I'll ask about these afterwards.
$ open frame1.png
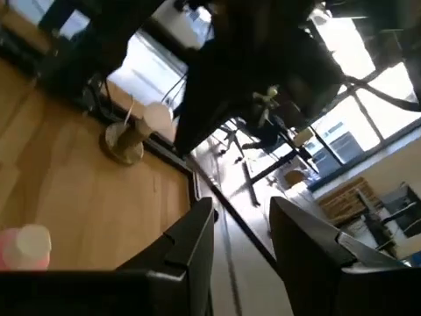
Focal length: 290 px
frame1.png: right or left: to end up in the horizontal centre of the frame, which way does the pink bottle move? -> Right
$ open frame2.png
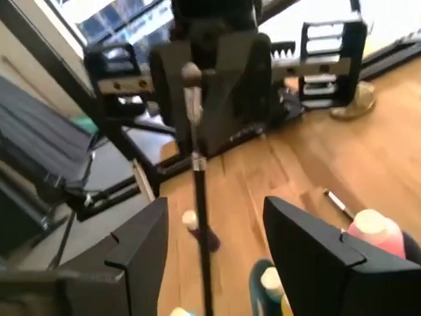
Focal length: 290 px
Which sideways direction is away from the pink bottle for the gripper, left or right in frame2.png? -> Left
